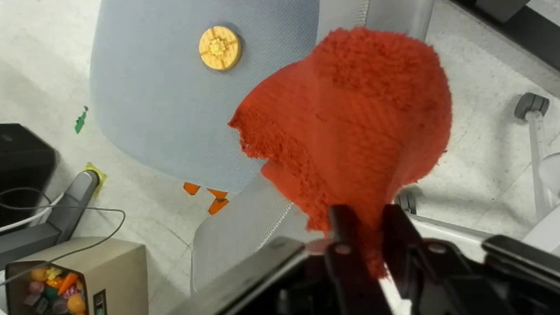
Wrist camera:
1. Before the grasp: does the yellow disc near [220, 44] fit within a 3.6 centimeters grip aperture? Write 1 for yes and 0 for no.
0
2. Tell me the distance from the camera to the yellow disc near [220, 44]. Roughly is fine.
71 centimeters
